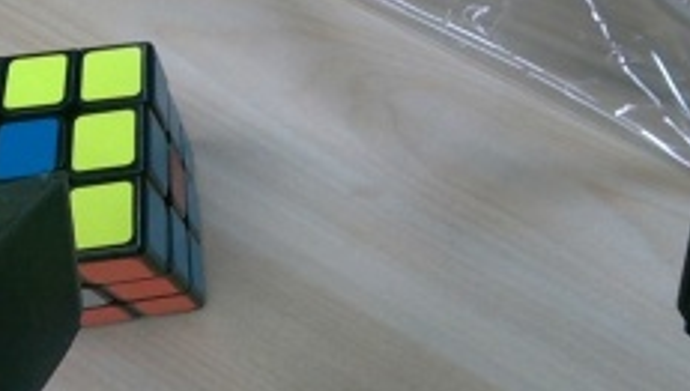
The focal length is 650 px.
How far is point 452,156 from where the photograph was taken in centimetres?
20.9

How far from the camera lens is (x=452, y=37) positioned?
0.23m

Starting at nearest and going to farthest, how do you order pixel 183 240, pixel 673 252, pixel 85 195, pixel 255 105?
1. pixel 85 195
2. pixel 183 240
3. pixel 673 252
4. pixel 255 105

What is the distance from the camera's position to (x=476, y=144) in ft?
0.69

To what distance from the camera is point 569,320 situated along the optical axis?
188 millimetres

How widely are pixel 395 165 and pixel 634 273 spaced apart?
76 millimetres

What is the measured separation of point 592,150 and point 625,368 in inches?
2.64

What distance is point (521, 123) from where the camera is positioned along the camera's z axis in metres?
0.21

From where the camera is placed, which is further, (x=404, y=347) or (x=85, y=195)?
(x=404, y=347)

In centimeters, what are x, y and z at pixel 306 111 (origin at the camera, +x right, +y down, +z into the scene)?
(-1.3, -2.8, 21.6)

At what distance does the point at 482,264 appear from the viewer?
19.4 centimetres

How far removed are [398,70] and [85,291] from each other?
0.409ft

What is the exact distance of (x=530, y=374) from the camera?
182mm

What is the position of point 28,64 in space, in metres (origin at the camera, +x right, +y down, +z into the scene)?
(-0.078, -0.032, 0.155)

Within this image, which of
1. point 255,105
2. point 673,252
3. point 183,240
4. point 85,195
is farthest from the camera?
point 255,105

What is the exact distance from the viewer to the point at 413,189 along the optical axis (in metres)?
0.20

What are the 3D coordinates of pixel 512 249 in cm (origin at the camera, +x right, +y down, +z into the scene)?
(4.9, 1.6, 19.6)

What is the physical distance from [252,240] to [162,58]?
0.08 m

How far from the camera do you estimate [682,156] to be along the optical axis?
208 mm

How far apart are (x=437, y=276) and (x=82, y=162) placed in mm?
104

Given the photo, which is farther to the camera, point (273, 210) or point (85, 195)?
point (273, 210)
